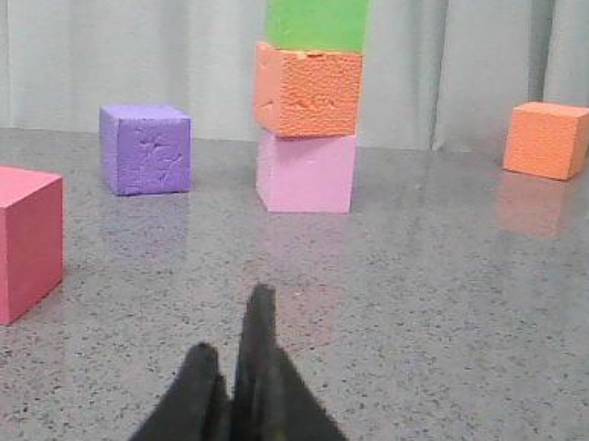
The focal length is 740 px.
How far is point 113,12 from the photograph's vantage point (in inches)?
28.84

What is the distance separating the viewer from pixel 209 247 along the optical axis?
47.6 centimetres

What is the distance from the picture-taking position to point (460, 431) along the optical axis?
304 millimetres

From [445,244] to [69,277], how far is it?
25.3 centimetres

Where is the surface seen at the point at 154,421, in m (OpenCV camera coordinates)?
(-0.018, 0.025, 0.093)

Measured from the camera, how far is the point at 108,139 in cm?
56.9

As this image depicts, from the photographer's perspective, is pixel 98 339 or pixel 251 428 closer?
pixel 251 428

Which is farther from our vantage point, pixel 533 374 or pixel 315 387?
pixel 533 374

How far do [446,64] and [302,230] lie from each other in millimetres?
333

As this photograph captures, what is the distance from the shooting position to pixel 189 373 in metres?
0.11

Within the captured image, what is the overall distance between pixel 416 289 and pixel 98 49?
0.46 metres

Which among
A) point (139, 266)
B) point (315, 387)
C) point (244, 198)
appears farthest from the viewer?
point (244, 198)

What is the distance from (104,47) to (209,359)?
680 mm

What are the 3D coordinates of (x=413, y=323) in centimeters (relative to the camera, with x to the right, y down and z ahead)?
(6.2, 5.4, 39.5)

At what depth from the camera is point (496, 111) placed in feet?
2.62

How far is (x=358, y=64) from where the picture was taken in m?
0.53

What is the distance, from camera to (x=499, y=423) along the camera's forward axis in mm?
312

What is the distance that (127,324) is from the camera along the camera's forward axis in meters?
0.36

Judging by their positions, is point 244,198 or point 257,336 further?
point 244,198

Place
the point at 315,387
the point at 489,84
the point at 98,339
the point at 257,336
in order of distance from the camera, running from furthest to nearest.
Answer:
the point at 489,84, the point at 98,339, the point at 315,387, the point at 257,336

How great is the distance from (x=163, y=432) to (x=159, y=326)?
28.2 cm

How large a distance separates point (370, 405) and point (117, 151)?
1.039ft

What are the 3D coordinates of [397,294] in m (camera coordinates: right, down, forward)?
(0.059, 0.042, 0.430)
